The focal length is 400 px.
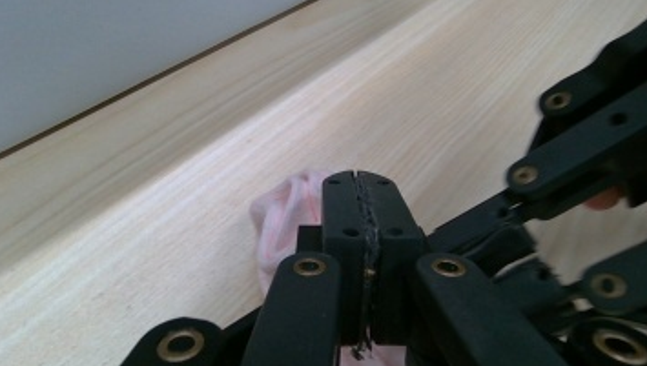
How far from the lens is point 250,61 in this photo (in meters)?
0.192

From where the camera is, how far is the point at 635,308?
0.243 feet

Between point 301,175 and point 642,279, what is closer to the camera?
point 642,279

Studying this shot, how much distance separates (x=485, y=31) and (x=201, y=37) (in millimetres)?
167

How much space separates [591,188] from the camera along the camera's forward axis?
98 mm

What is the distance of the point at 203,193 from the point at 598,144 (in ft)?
0.409

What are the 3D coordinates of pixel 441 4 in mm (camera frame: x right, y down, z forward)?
(74, -112, 248)

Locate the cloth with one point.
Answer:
(287, 213)

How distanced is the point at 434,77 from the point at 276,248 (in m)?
0.133

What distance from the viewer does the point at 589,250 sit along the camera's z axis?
16.3 centimetres

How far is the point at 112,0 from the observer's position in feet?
0.436

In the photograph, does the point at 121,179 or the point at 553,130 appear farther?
the point at 121,179

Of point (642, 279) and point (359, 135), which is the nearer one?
point (642, 279)

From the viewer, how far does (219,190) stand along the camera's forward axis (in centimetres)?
15.2

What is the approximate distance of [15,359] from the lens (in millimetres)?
112

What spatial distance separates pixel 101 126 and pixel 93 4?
49 mm

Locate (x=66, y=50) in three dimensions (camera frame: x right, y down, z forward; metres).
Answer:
(-0.088, -0.045, 0.133)

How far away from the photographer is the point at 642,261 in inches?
3.01
